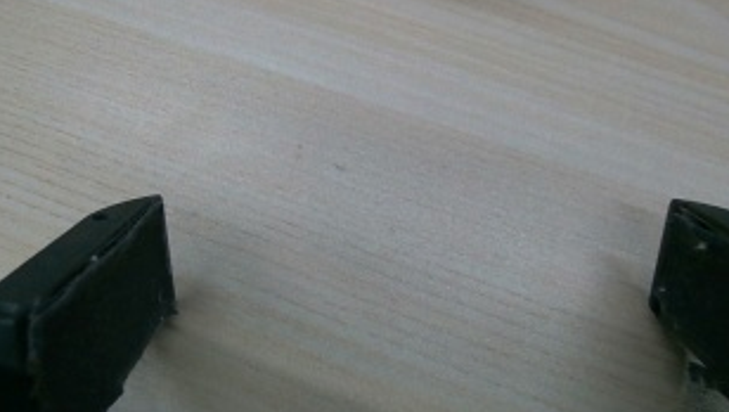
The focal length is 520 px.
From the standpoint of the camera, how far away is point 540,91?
12.1 cm

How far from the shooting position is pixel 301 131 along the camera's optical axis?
0.385 feet

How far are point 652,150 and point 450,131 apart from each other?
45 millimetres

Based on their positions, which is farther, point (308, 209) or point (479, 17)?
point (479, 17)

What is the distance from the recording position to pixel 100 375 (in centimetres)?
6.8

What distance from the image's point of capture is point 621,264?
0.10 metres

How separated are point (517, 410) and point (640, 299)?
3.3 centimetres

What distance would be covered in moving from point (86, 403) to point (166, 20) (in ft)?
0.33

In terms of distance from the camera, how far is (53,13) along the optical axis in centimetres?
13.3

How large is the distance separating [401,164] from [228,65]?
5.0cm

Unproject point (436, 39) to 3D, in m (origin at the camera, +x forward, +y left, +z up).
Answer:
(0.128, -0.018, 0.042)

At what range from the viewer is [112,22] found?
5.17 inches

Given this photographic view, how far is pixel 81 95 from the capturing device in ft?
0.40

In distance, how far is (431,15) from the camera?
132mm

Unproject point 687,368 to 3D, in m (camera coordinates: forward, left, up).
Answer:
(0.095, -0.060, -0.030)

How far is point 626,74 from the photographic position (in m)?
0.12

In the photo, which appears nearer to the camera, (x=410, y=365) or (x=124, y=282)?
(x=124, y=282)

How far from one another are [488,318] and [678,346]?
36mm

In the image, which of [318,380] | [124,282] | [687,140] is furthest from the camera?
[687,140]

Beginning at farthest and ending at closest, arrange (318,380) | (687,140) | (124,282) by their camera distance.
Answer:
(687,140)
(318,380)
(124,282)

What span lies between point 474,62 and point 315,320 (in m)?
0.07

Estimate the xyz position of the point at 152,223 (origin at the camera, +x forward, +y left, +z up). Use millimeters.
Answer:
(81, 34, -3)

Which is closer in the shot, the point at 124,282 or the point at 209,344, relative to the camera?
the point at 124,282
